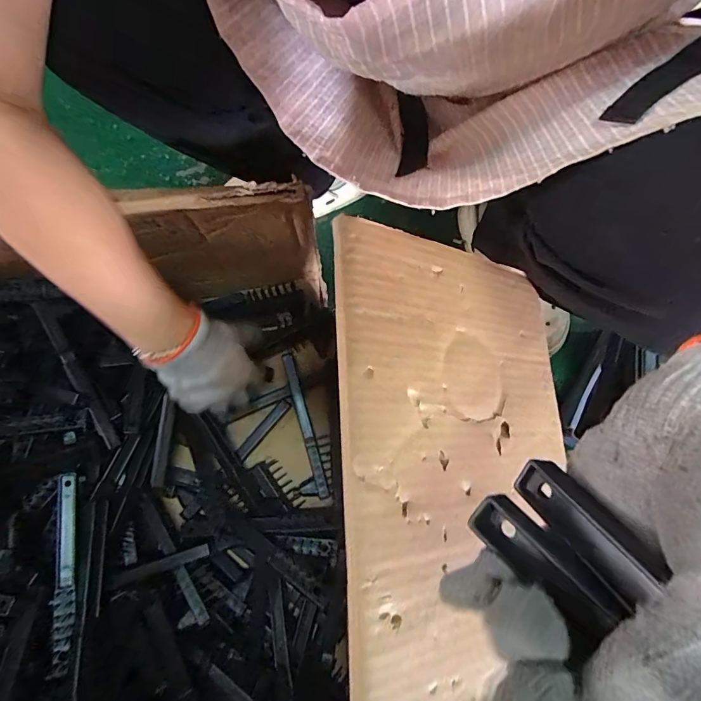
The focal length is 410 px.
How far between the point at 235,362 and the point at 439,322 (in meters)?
0.211

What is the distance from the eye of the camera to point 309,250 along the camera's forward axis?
1.518 feet

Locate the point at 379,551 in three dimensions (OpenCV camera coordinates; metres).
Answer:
(0.018, 0.120, 0.246)

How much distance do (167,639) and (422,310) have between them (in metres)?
0.403

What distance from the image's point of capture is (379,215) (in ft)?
2.036

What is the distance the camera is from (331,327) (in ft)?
1.817

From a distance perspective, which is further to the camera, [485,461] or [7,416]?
[7,416]

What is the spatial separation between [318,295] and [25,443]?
36.5cm

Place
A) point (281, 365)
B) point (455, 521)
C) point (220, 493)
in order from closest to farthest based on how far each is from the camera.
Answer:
point (455, 521) < point (220, 493) < point (281, 365)

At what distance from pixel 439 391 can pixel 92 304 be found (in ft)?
0.868

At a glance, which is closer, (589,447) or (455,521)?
(589,447)

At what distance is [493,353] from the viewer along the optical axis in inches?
13.70

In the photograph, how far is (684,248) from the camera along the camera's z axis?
0.675 ft

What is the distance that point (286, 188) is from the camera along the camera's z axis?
32.1 centimetres

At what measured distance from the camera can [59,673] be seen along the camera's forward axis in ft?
1.247

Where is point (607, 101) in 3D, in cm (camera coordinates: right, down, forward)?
(15.6, -15.1, 25.0)

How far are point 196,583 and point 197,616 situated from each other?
0.101ft

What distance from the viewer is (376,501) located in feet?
0.832

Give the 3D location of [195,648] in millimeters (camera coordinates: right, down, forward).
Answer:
(-155, 298, 414)

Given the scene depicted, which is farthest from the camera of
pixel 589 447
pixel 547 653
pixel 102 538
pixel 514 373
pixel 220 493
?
pixel 220 493

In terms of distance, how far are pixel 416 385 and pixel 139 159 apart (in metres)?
0.593

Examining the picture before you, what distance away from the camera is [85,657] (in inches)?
14.55

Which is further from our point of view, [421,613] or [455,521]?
[455,521]
